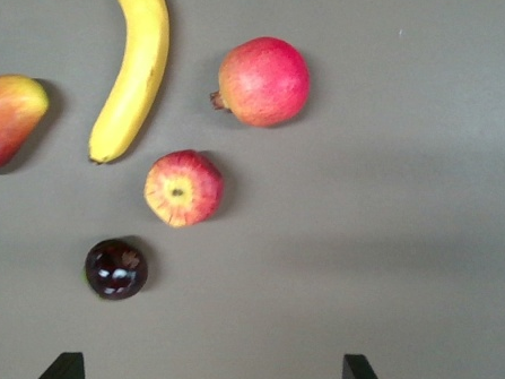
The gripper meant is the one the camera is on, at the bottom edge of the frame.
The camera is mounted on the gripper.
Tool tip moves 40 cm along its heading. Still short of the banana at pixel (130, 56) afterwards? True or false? False
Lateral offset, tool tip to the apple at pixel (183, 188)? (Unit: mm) 40 to the left
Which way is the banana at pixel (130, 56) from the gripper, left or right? left
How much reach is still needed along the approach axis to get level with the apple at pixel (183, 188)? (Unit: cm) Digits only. 22.2
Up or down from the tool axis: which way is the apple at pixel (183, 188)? up
